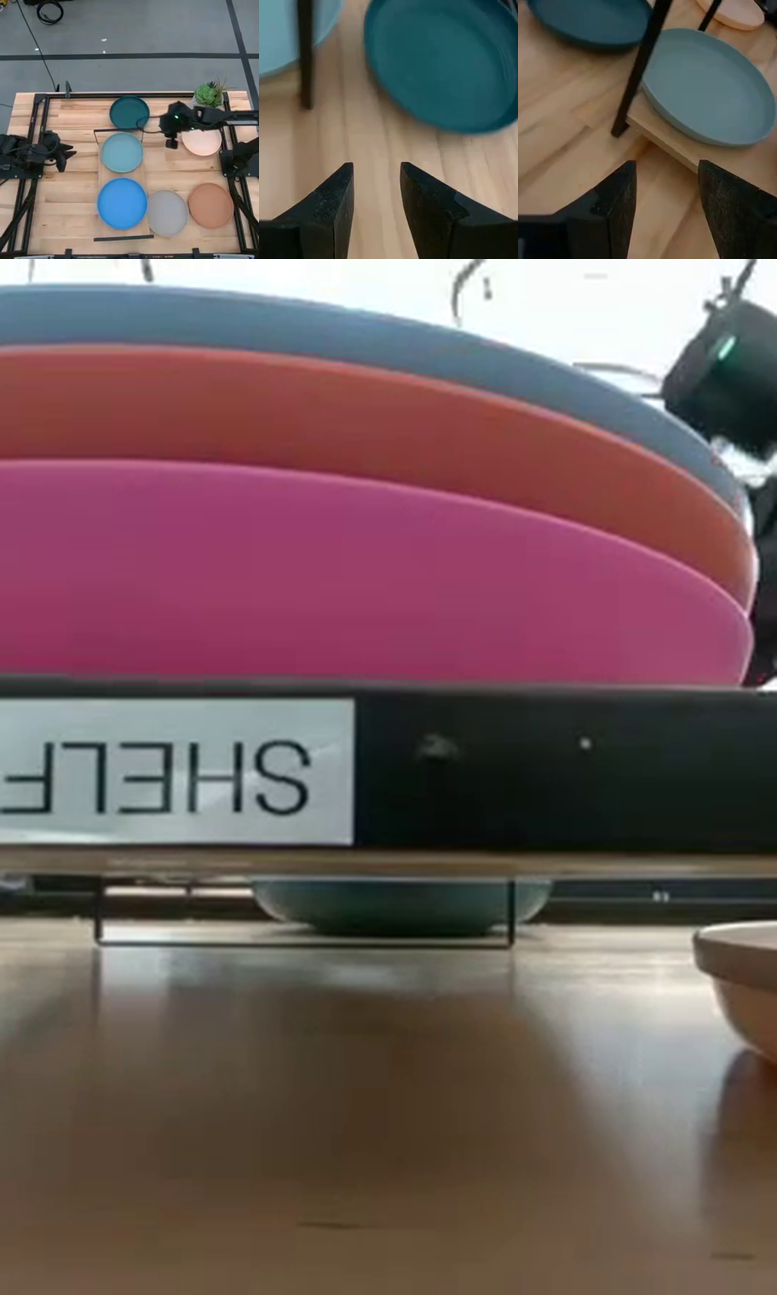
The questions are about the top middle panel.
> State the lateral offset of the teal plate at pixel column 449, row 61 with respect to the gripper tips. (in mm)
99 to the right
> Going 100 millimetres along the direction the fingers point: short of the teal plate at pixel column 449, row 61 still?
Yes
